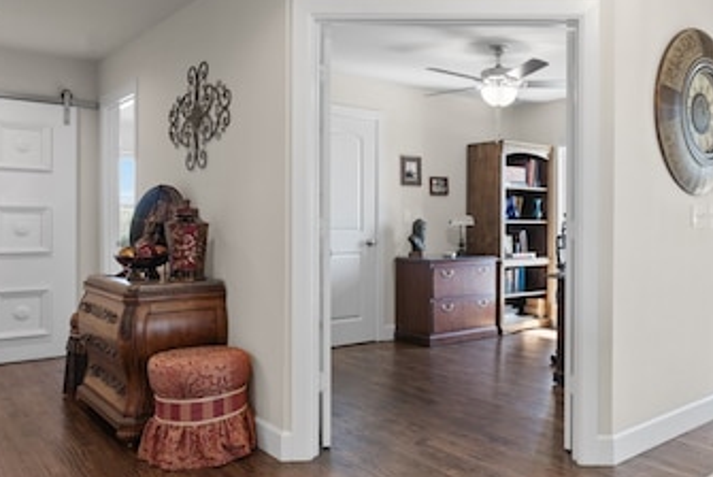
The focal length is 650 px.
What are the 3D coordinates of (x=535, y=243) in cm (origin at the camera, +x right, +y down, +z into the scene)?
(205, 6, 717)

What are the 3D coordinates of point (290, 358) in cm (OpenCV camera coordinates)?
(-29, 57, 318)

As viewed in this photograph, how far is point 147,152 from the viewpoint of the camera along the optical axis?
4.84m

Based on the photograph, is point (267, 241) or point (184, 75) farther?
point (184, 75)

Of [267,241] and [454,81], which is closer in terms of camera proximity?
[267,241]

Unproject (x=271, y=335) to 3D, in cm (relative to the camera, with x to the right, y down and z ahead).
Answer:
(-39, 48, 331)

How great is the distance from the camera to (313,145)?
3195 millimetres

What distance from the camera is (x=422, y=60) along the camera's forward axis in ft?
17.7

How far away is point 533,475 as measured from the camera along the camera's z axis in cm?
279

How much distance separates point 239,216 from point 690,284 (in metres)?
2.48

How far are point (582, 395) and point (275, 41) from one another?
222 centimetres

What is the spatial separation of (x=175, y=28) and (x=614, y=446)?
3611mm

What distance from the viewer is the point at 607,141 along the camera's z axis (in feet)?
9.41

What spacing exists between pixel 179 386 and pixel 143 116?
2398 mm

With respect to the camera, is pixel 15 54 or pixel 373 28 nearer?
pixel 373 28

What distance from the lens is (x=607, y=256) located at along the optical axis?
2.88 metres

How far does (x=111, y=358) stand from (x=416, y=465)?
5.87ft

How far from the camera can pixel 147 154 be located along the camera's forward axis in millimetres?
4836

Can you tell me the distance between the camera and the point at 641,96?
2.97m

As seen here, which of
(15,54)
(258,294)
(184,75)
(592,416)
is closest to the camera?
(592,416)

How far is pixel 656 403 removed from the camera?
3092mm

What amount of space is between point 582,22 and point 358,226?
3.71 m

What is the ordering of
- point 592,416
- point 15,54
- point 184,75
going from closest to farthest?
point 592,416 → point 184,75 → point 15,54
